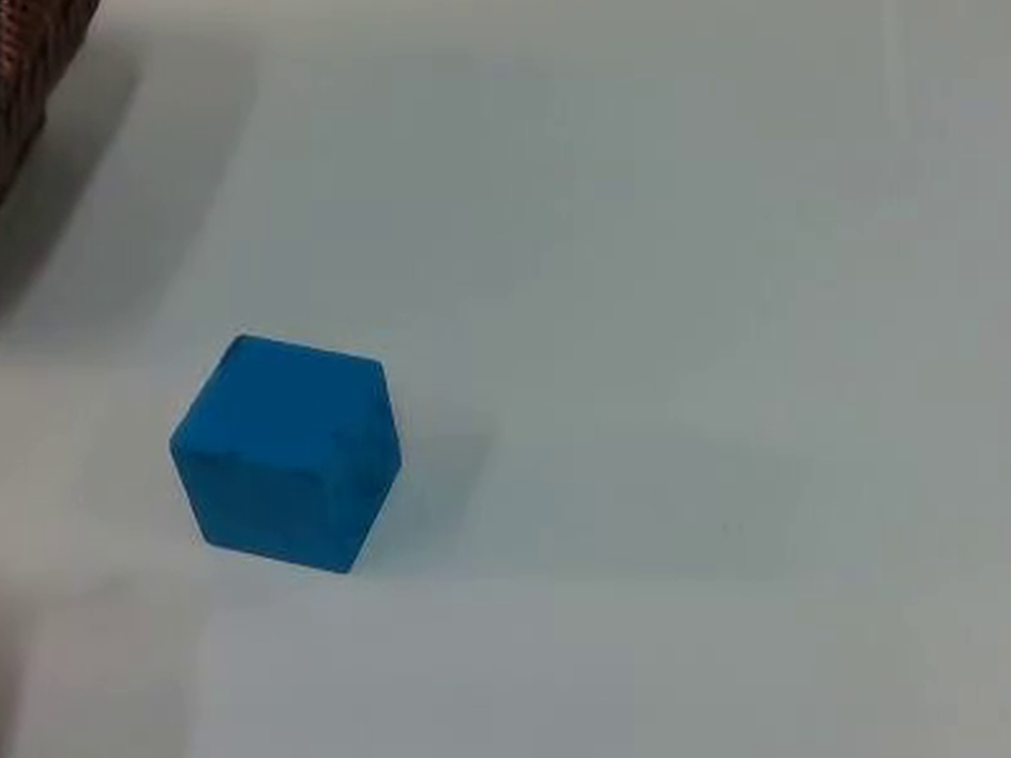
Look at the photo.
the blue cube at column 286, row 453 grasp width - 74 mm
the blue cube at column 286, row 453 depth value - 450 mm
